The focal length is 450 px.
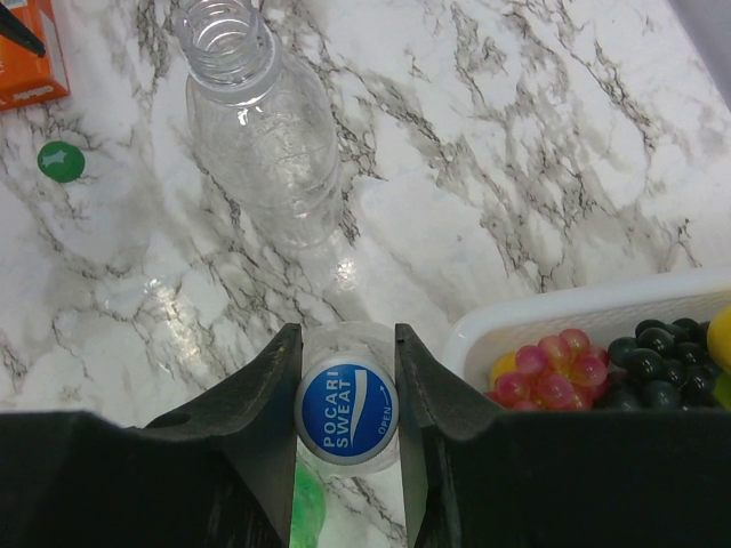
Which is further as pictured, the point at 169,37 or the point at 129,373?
the point at 169,37

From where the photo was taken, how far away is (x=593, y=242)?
0.347 meters

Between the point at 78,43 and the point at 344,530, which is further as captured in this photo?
the point at 78,43

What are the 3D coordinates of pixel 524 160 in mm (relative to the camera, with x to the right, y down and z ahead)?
(124, -92, 354)

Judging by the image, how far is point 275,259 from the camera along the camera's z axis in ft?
1.116

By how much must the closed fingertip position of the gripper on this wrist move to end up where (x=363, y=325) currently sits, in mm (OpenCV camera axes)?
(3, 17, 186)

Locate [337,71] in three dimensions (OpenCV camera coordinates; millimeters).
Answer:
(-25, -165, 360)

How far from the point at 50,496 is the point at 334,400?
0.085 m

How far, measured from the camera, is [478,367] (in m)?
0.250

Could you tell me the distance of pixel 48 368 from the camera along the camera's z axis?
12.88 inches

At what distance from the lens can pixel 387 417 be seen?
115mm

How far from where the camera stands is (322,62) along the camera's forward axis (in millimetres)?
361

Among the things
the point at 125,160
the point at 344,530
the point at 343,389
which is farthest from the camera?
the point at 125,160

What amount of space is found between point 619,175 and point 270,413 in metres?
0.363

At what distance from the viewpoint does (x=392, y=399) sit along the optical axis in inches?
4.57

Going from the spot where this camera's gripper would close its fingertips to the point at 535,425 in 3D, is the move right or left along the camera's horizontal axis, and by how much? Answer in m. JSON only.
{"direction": "right", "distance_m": 0.019}

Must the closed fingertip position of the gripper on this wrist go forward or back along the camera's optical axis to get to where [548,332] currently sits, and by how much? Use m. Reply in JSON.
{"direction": "forward", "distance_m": 0.107}

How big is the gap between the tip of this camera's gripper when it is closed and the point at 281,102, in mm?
89

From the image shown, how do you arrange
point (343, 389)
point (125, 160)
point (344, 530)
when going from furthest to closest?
1. point (125, 160)
2. point (344, 530)
3. point (343, 389)

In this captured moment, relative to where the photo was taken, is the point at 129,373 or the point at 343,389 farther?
the point at 129,373

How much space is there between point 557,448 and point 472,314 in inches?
8.12

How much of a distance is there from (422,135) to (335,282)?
0.445 ft

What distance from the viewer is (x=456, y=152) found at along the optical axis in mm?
354

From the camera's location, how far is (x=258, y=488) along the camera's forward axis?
77mm

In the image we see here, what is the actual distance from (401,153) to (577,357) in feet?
0.648

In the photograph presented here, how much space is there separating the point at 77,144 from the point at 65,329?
0.144 meters

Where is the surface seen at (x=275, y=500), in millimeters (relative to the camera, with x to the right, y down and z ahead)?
(-19, 45, 90)
